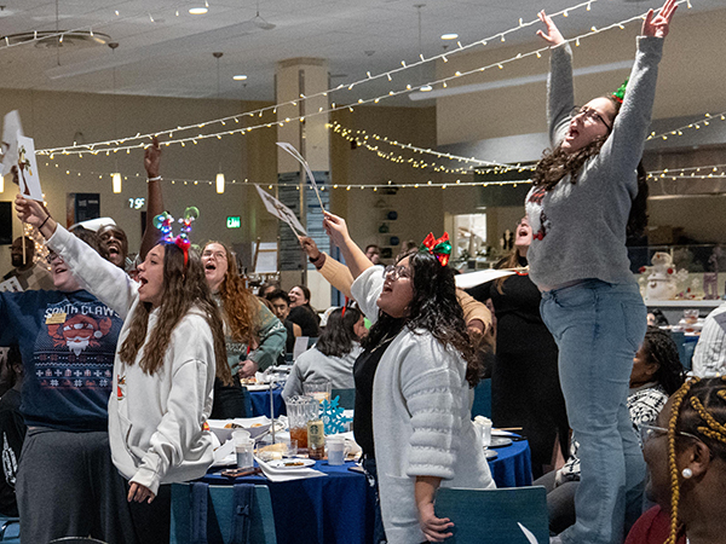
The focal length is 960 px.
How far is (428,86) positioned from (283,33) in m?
2.03

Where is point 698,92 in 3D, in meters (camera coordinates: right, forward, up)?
(3.88, 11.39, 2.08)

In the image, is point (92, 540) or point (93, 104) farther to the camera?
point (93, 104)

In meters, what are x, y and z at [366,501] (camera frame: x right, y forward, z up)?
(0.01, 3.59, -0.85)

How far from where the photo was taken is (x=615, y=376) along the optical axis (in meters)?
2.93

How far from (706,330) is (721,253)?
4323 mm

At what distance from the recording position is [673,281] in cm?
1124

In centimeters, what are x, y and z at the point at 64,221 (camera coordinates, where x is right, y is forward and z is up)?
(-517, 1638, 87)

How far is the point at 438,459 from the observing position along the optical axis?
284 centimetres

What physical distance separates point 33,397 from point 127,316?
0.49 m

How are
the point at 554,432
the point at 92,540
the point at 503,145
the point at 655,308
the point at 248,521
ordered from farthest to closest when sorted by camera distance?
1. the point at 503,145
2. the point at 655,308
3. the point at 554,432
4. the point at 248,521
5. the point at 92,540

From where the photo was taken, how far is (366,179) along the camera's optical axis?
1821cm

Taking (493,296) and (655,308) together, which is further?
(655,308)

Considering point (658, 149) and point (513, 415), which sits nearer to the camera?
point (513, 415)

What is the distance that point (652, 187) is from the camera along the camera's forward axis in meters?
11.9

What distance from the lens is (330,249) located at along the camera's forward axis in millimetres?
13810

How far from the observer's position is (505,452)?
403 cm

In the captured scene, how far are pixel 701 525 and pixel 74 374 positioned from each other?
249cm

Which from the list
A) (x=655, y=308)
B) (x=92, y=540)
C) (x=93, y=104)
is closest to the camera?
(x=92, y=540)

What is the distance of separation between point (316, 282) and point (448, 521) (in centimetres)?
1170

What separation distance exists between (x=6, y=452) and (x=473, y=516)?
2.84 metres

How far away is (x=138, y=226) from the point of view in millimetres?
16849

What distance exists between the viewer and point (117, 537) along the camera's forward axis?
11.5ft
